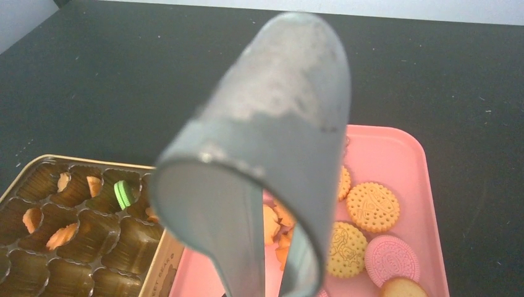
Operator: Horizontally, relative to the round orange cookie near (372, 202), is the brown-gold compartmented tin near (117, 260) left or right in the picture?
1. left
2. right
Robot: 1
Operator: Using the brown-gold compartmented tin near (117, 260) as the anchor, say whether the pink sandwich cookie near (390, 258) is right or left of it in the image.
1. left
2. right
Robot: 2
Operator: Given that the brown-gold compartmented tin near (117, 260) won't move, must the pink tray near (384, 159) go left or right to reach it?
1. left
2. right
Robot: 1
